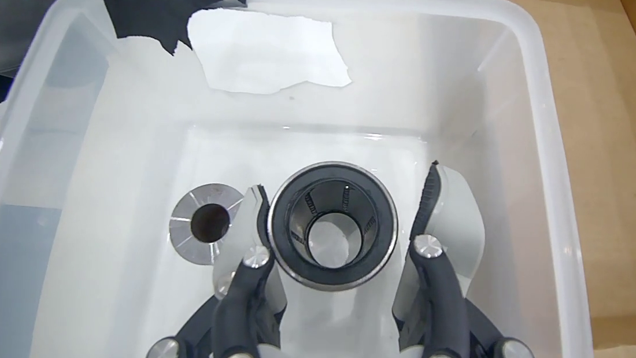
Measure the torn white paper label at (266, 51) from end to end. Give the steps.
Real size ≈ 7.1 cm
Edges: (194, 51), (337, 51)
Size in pixels = 337 - 194 = 143 px
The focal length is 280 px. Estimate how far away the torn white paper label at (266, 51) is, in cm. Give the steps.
Distance = focal length * real size / size in pixels = 280 * 7.1 / 143 = 13.9 cm
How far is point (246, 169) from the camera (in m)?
0.189
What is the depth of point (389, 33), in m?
0.121
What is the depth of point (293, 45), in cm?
12.9
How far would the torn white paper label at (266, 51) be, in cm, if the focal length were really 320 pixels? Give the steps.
Distance = focal length * real size / size in pixels = 320 * 7.1 / 143 = 15.9 cm
